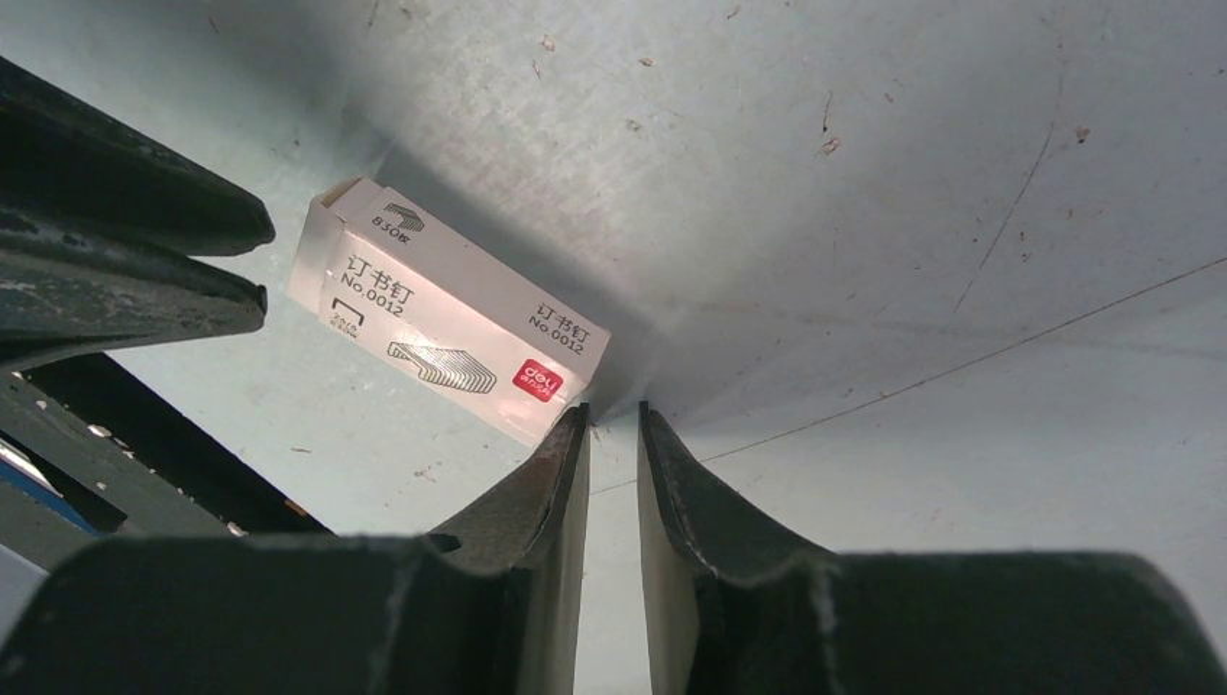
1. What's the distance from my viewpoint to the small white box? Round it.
5 inches
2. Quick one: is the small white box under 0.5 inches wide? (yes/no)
no
